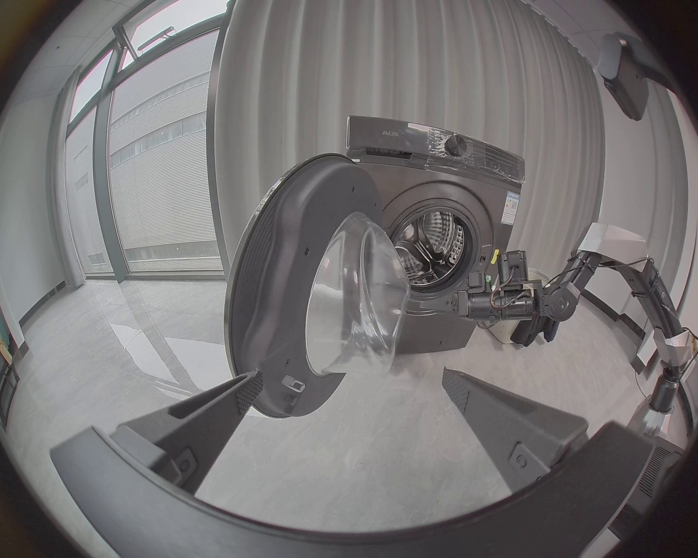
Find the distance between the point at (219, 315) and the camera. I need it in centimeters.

Somewhere near 97.8 centimeters.

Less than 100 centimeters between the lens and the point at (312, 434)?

Yep

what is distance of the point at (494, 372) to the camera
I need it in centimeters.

About 68.2 centimeters from the camera.

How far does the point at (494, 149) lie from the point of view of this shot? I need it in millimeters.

Maybe 417 millimeters.

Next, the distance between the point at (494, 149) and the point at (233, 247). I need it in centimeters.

132.4 centimeters or so.

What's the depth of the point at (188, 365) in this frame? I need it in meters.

Maybe 0.641 meters.

